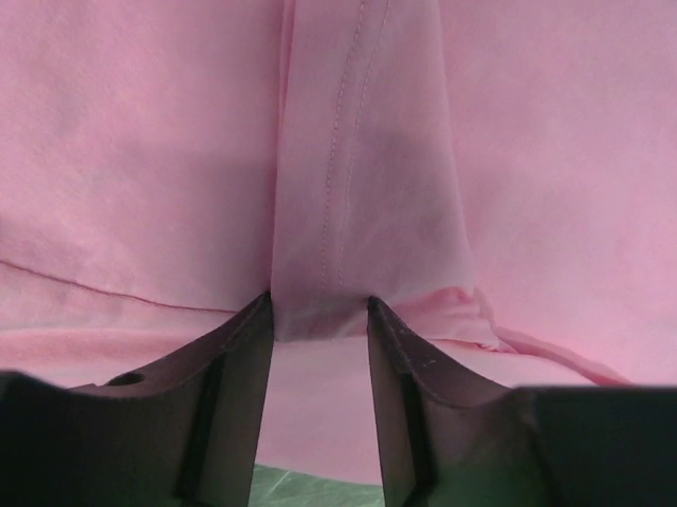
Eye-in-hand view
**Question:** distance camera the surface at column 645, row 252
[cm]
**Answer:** The surface at column 645, row 252 lies at roughly 19 centimetres from the camera.

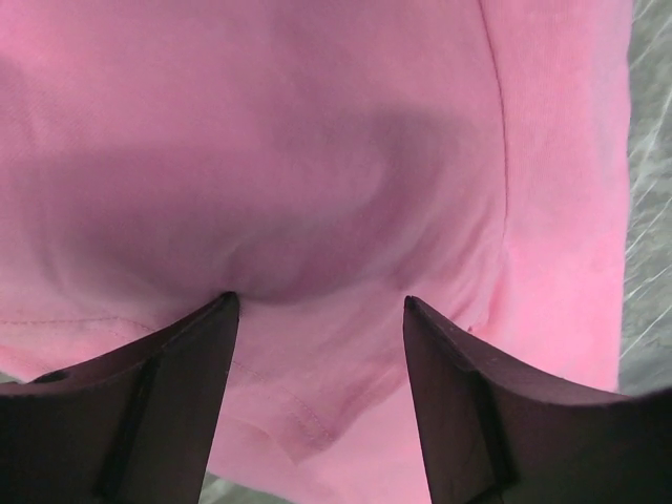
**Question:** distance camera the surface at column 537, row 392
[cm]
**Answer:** The surface at column 537, row 392 lies at roughly 7 centimetres from the camera.

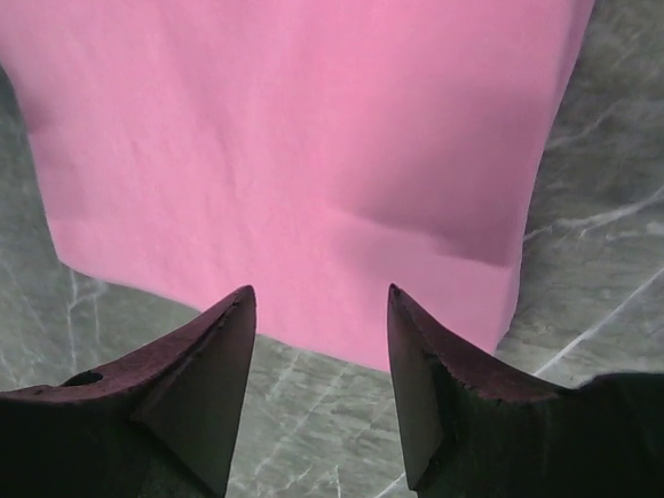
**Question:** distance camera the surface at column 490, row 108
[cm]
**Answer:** The surface at column 490, row 108 lies at roughly 15 centimetres from the camera.

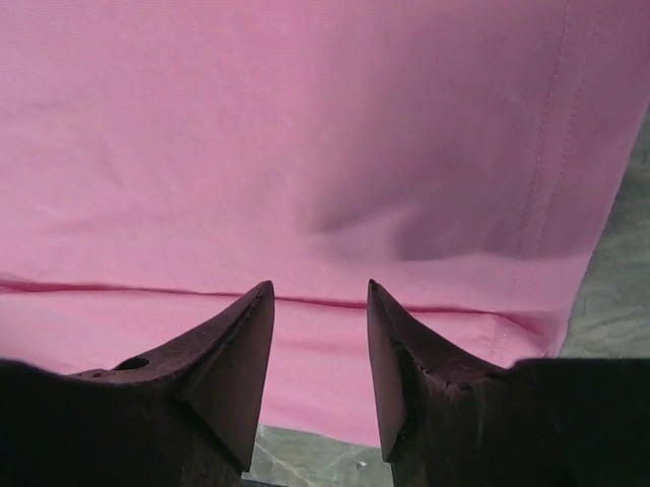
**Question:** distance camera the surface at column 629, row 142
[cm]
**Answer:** The surface at column 629, row 142 lies at roughly 11 centimetres from the camera.

